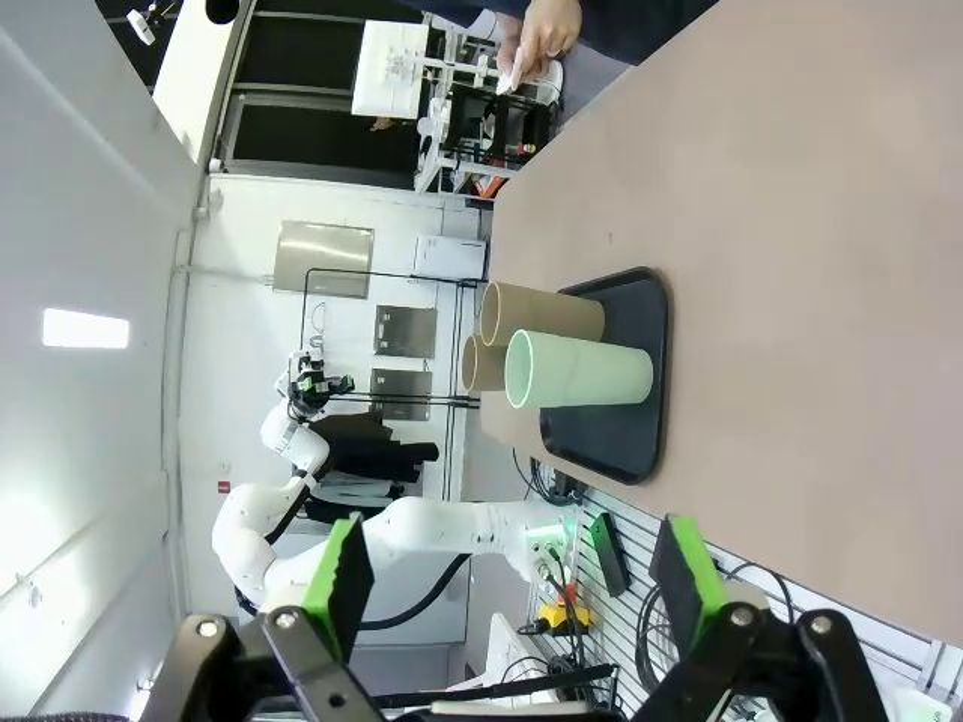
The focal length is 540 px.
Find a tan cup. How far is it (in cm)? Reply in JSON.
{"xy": [513, 309], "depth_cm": 68.3}
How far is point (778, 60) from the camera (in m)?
0.40
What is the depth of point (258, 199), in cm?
422.5
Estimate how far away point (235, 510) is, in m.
1.06
